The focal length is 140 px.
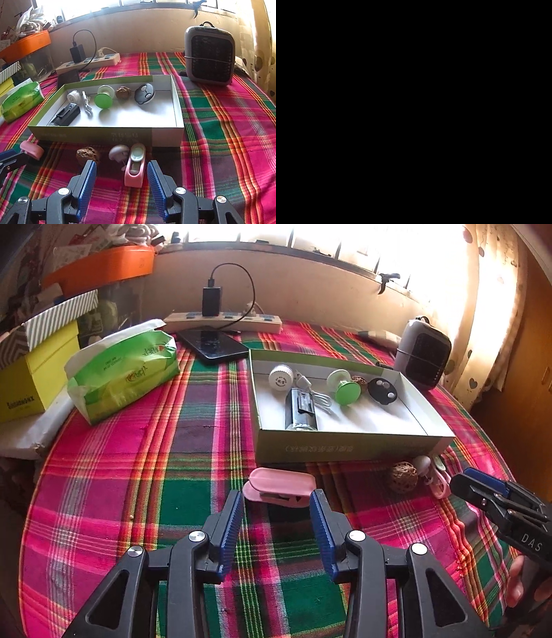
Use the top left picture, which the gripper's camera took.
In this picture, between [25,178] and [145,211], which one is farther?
[25,178]

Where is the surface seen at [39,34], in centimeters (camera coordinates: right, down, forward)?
(-40.1, -35.3, 43.4)

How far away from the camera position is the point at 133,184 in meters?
0.13

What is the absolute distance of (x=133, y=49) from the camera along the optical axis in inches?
22.99

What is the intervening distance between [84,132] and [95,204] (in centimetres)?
9.3

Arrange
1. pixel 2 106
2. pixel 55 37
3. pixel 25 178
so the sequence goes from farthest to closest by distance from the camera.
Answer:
pixel 55 37
pixel 2 106
pixel 25 178

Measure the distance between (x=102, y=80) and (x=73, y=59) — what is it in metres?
0.29

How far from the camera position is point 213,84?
29.7cm

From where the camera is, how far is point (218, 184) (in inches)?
5.05

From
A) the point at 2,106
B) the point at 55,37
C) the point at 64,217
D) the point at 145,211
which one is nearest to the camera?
the point at 64,217

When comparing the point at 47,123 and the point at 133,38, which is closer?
the point at 47,123

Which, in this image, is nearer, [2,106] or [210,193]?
[210,193]

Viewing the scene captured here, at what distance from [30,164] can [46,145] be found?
0.04 metres

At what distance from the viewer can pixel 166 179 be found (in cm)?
8.6

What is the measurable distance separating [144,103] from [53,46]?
0.61 metres

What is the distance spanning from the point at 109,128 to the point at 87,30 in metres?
0.57

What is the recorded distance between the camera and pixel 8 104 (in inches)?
10.54

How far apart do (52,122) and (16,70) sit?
402 millimetres

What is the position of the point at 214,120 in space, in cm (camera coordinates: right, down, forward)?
(12.5, 1.0, 20.9)

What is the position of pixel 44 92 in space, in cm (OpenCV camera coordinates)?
(-28.8, -6.8, 37.3)

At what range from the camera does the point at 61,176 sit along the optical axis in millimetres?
151

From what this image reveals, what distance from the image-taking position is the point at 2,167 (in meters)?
0.10

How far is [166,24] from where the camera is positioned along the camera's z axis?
504 mm
